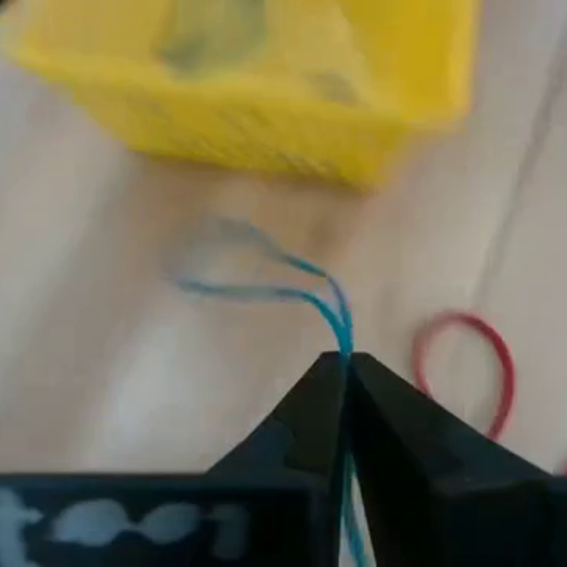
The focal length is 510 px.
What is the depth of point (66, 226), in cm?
17.2
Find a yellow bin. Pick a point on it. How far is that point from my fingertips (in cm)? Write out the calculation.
Where the fingertips would meet: at (351, 378), depth ≈ 11.0 cm
Yellow bin: at (271, 85), depth ≈ 12.5 cm
Ahead = object depth - fingertip depth = 12.5 - 11.0 = 1.5 cm
Right of the fingertips ≈ -1.8 cm
Down from the fingertips ≈ -6.9 cm
Straight-line distance = √(ahead² + right² + down²) = √(1.5² + (-1.8)² + (-6.9)²) = 7.3 cm
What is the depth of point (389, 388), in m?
0.088
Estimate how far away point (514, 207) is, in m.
0.174
